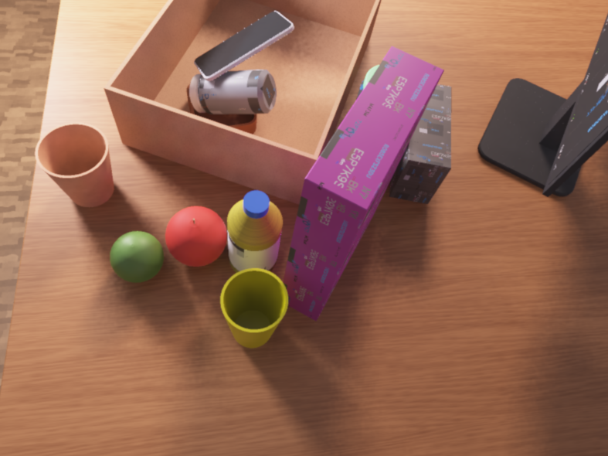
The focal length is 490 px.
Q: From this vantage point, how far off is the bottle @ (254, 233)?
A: 0.575 metres
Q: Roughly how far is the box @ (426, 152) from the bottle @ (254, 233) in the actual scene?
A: 0.282 metres
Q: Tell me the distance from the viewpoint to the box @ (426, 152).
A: 0.690 metres
